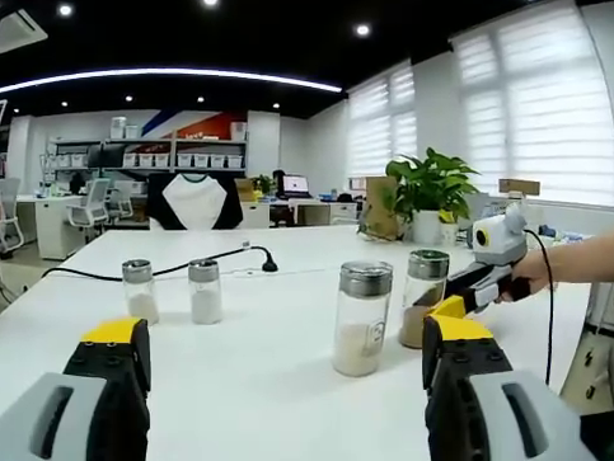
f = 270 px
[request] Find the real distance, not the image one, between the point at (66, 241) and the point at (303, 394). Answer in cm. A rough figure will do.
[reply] 350 cm
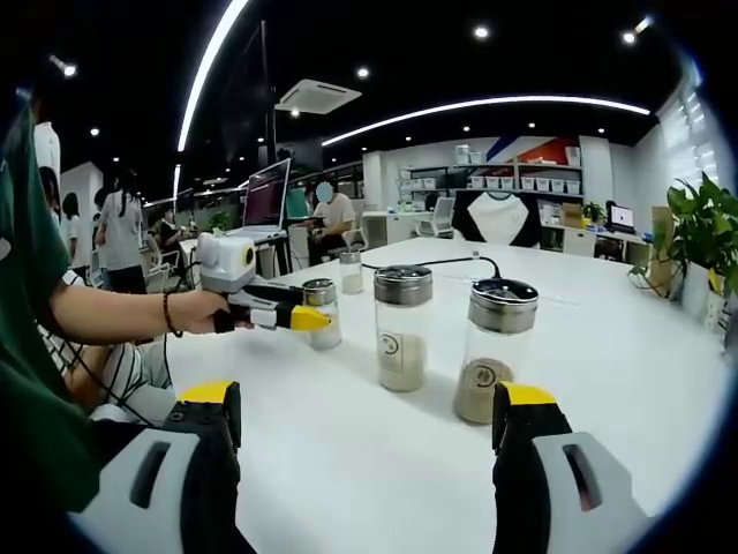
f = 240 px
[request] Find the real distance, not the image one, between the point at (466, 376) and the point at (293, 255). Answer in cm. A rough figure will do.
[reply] 230 cm
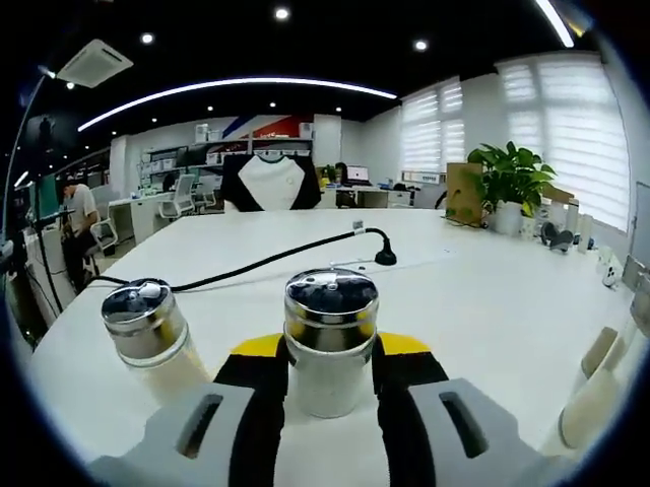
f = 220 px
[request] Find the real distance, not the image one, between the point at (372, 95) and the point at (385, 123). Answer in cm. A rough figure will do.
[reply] 74 cm
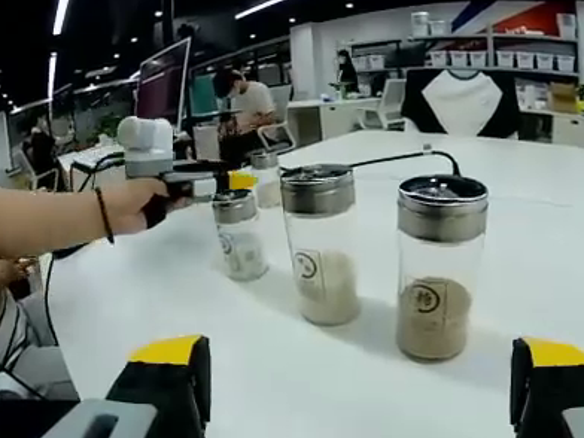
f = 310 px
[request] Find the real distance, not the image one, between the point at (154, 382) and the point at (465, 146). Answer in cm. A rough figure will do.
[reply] 93 cm
